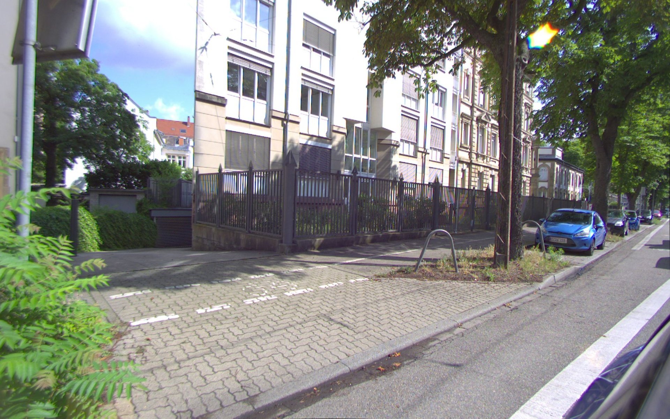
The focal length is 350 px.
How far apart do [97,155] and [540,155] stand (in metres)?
52.8

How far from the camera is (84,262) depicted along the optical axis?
7.02 metres

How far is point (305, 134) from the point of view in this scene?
54.0 ft

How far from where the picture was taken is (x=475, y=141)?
29.6 meters

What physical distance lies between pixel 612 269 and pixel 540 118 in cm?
1344

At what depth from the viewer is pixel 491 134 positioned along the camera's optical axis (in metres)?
31.9

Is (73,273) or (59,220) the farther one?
(59,220)

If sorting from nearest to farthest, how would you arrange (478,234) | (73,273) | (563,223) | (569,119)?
(73,273)
(563,223)
(478,234)
(569,119)

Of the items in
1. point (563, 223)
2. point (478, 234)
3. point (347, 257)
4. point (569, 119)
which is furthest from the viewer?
point (569, 119)

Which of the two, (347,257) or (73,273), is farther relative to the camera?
(347,257)

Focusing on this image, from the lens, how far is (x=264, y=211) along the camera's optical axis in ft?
33.0

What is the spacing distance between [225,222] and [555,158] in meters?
52.1

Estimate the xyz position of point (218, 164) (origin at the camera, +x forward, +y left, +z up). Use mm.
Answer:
(13491, 4369, 1529)

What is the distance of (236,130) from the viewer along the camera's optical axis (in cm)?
1398

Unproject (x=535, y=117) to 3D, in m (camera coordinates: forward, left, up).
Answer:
(19.39, -11.45, 4.72)

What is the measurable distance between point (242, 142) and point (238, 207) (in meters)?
4.43

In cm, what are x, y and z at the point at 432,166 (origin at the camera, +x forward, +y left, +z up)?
(2491, -732, 274)

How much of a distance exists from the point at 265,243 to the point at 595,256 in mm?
10352

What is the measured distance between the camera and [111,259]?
292 inches

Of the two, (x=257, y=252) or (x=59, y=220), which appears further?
(x=59, y=220)

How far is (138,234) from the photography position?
18619mm

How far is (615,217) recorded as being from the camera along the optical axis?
61.9 feet

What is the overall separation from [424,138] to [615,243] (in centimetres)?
1245
